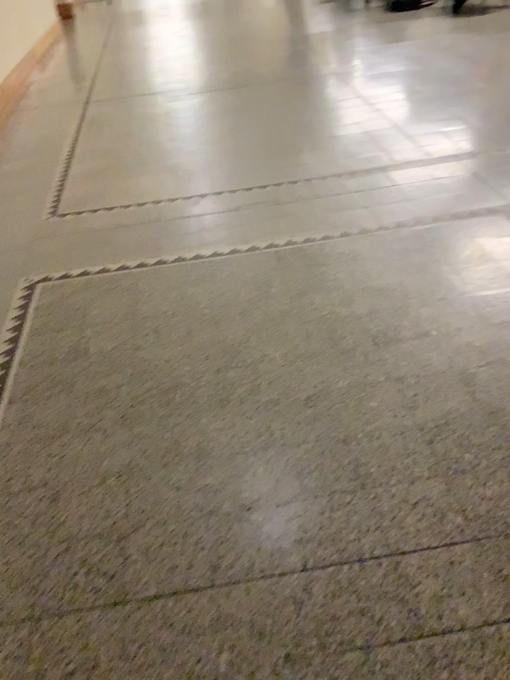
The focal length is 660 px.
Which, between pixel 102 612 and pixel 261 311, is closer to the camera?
pixel 102 612

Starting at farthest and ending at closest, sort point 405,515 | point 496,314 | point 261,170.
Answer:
point 261,170, point 496,314, point 405,515

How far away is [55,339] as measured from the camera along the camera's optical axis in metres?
2.41

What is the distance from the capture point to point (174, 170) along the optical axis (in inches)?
151

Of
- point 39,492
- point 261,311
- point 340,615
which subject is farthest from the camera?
point 261,311

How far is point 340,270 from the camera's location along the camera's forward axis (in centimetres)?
264

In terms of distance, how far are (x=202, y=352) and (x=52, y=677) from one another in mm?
1133

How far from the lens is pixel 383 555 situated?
4.99 ft

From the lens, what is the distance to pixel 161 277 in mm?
2741

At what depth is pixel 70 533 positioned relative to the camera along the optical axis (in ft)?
5.43

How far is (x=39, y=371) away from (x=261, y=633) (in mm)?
1247

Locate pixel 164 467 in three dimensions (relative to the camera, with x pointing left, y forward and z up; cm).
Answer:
(25, 182, -35)

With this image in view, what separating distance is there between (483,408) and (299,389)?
538 millimetres

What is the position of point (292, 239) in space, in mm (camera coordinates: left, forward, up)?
(-169, 2922, 446)

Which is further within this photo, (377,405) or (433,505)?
(377,405)

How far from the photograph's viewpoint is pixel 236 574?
1.52 meters

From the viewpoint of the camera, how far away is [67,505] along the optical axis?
68.2 inches

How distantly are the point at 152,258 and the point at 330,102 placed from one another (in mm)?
2469

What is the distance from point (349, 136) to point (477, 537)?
302cm

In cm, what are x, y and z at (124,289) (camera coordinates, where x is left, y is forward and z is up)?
(53, 268, 20)

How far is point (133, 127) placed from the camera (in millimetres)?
4634

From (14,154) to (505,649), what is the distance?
163 inches

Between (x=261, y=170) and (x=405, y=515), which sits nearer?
(x=405, y=515)
